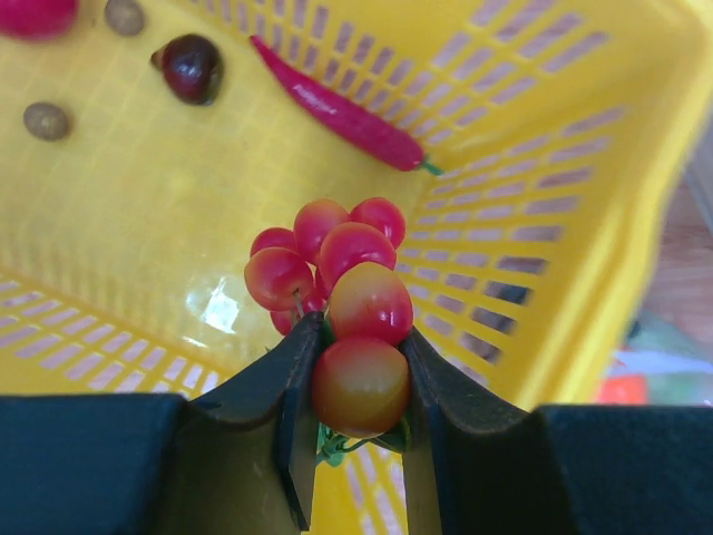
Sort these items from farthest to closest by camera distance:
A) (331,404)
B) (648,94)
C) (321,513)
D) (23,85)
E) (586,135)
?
1. (23,85)
2. (321,513)
3. (586,135)
4. (648,94)
5. (331,404)

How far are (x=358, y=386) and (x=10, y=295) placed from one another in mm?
331

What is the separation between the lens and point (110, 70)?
345 millimetres

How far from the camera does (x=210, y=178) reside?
0.364 m

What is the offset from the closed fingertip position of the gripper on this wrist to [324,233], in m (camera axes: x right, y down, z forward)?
(-0.013, -0.032, 0.010)

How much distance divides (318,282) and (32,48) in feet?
1.131

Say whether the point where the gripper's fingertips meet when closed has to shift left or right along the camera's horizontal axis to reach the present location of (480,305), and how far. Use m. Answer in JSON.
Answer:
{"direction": "right", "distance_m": 0.063}

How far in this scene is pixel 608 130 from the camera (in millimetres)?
199

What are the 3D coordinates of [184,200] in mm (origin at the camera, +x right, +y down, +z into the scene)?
(-149, -59, 361)

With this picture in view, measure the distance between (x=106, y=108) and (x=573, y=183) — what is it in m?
0.349

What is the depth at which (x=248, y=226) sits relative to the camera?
1.219 feet

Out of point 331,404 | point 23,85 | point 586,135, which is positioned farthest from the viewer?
point 23,85

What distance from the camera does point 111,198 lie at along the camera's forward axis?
13.83 inches

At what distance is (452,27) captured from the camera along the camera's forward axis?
234mm

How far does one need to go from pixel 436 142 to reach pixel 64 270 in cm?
32.2

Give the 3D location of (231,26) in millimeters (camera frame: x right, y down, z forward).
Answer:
(-105, -195, 343)

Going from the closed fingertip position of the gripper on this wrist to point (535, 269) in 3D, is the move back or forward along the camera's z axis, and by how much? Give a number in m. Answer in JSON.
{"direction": "forward", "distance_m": 0.053}

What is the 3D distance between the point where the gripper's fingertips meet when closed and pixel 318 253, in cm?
3.1

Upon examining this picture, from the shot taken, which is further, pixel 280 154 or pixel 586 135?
pixel 280 154

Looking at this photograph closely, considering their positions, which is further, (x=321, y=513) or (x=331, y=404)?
(x=321, y=513)

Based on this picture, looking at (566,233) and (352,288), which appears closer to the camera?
(352,288)

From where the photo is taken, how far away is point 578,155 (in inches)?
8.33

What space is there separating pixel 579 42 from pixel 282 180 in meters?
0.244

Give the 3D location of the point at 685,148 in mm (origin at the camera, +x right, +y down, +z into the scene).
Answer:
(129, -49, 171)

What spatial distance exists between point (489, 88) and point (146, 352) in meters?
0.309

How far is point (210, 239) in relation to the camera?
0.367 meters

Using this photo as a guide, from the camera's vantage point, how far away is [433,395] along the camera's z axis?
0.266 ft
